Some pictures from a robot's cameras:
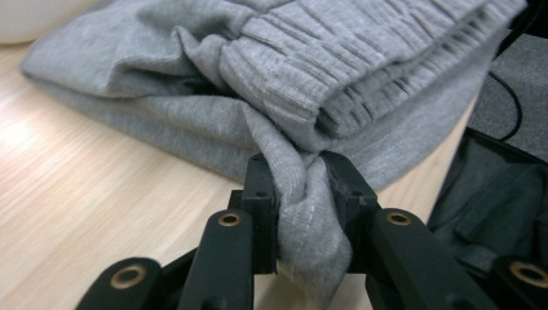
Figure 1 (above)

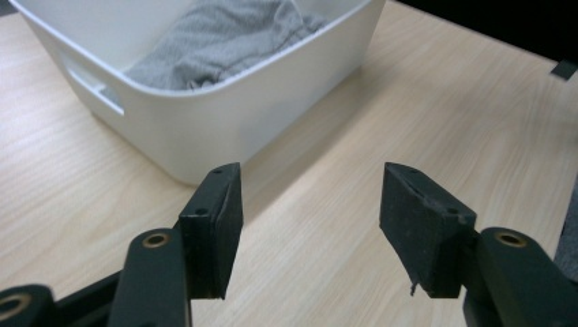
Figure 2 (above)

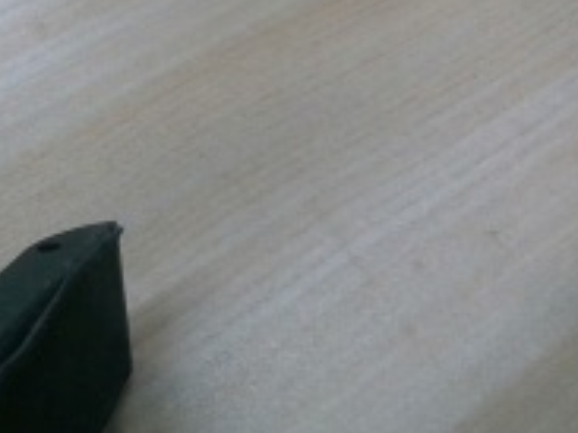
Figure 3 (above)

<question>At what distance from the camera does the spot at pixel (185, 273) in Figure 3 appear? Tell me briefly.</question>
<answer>0.111m.</answer>
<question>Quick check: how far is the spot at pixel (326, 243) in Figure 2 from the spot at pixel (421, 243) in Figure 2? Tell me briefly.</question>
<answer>Roughly 0.133m.</answer>
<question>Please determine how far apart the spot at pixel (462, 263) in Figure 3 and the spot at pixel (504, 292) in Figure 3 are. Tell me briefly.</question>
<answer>approx 0.008m</answer>
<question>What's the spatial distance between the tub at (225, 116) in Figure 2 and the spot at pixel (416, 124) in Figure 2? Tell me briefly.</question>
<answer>Estimated: 0.201m.</answer>
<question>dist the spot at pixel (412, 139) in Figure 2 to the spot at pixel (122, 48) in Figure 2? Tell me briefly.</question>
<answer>~0.297m</answer>
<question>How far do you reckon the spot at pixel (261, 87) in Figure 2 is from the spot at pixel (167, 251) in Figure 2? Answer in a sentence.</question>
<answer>The distance is about 0.146m.</answer>
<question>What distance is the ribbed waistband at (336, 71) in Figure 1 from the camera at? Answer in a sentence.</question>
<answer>That's 0.086m.</answer>
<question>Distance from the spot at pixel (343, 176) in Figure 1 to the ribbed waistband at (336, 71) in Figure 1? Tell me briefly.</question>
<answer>roughly 0.032m</answer>
